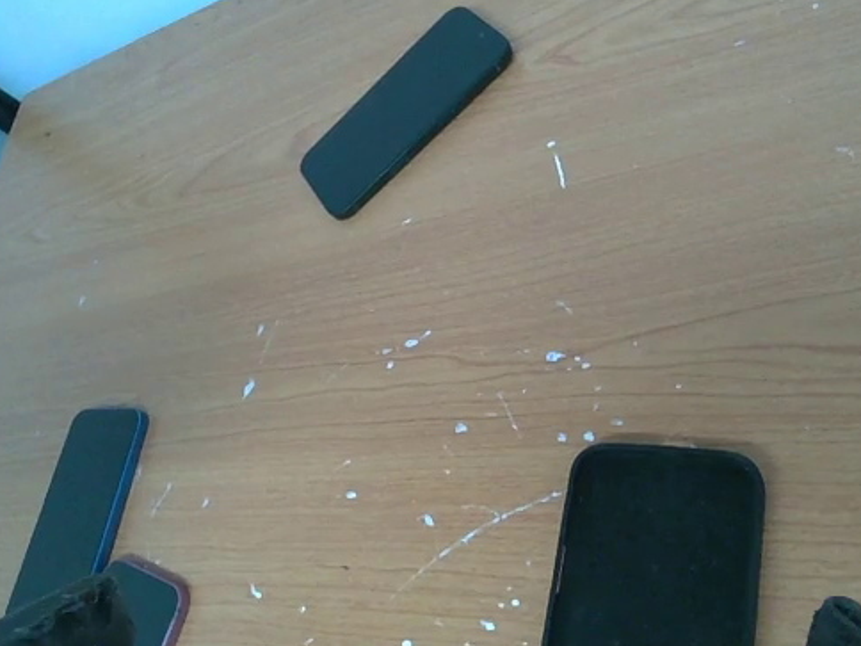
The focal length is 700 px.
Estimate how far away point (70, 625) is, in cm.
8.1
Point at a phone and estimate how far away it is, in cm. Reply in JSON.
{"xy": [458, 57], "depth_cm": 42.0}
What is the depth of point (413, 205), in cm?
40.5
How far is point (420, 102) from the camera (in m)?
0.42
